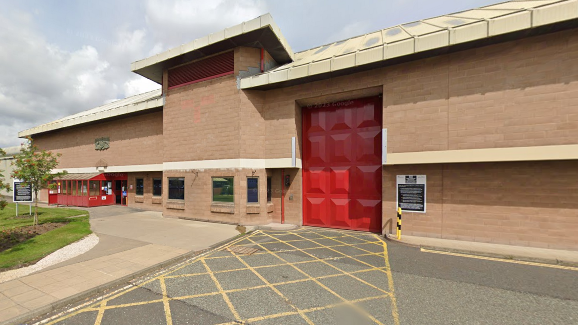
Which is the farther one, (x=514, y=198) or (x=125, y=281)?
(x=514, y=198)

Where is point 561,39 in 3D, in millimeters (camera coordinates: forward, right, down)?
(6680, 8537, -3834)

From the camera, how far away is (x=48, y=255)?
6.33 meters

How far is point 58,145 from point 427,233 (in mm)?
30408

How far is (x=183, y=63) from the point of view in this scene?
1220 cm

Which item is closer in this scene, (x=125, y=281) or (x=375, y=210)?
(x=125, y=281)

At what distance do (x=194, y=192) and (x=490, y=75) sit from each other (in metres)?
13.7

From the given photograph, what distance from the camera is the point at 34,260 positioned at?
5.94 meters

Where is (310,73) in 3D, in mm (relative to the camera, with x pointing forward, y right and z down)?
(9438, 968, -3941)

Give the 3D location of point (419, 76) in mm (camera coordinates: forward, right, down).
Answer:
(8297, 5078, -3324)

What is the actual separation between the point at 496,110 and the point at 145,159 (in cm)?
1921

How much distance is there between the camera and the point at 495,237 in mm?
7449

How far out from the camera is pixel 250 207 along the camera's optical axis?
34.6 ft

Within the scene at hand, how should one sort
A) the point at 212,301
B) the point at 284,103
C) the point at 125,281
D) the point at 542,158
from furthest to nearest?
the point at 284,103, the point at 542,158, the point at 125,281, the point at 212,301

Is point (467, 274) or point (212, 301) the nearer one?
point (212, 301)

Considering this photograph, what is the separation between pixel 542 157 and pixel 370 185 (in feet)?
17.4

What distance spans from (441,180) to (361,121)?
4.00 metres

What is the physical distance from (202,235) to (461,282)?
848cm

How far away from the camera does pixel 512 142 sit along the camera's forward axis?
7.11 m

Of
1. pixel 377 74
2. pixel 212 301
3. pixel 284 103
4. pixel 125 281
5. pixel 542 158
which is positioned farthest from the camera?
pixel 284 103

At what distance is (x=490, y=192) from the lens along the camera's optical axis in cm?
753

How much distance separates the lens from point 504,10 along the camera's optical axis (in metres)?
8.16

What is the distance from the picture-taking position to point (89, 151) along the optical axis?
60.3ft
